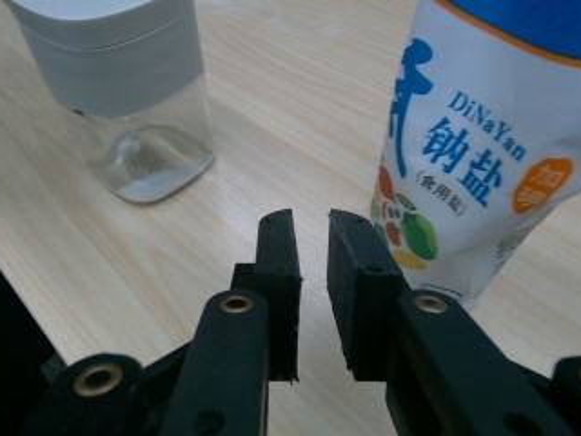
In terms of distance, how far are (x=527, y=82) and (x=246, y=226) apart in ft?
0.528

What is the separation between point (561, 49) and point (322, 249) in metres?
0.150

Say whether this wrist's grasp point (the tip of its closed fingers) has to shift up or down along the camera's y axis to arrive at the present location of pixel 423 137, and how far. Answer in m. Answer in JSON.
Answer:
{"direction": "up", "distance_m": 0.033}

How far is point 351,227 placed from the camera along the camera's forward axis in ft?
0.316

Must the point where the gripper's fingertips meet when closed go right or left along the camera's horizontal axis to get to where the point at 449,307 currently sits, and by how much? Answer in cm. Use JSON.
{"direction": "right", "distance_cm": 2.4}

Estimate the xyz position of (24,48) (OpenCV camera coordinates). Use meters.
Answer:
(-0.241, -0.154, 0.347)

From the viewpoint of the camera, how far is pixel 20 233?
0.728ft

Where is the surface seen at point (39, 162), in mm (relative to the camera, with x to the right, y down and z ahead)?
(-169, -37, 258)

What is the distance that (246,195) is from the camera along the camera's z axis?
0.815ft

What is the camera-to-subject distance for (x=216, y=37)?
37.0 centimetres

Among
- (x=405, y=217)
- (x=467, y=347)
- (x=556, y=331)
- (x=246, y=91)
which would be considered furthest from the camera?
(x=246, y=91)

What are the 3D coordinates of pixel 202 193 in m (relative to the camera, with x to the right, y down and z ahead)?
(-0.056, -0.015, 0.248)

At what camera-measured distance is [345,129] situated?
11.51 inches

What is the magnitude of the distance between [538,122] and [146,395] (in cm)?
10.9

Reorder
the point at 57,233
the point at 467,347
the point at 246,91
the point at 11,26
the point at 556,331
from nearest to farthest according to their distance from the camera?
the point at 467,347, the point at 556,331, the point at 57,233, the point at 246,91, the point at 11,26

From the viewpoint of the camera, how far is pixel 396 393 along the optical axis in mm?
74

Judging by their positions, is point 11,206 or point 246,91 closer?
point 11,206

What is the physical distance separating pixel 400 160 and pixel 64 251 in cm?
18.5

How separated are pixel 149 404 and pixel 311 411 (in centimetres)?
12.7

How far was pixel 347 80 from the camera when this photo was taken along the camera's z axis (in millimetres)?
334

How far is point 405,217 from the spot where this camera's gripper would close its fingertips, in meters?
0.054

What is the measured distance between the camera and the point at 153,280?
207 mm

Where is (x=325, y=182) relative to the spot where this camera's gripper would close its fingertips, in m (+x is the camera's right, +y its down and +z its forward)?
(0.018, -0.029, 0.146)

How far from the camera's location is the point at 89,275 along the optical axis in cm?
20.7

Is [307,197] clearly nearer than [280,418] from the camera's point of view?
No

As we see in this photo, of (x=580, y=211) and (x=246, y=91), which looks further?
(x=246, y=91)

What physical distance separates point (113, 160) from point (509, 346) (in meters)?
0.226
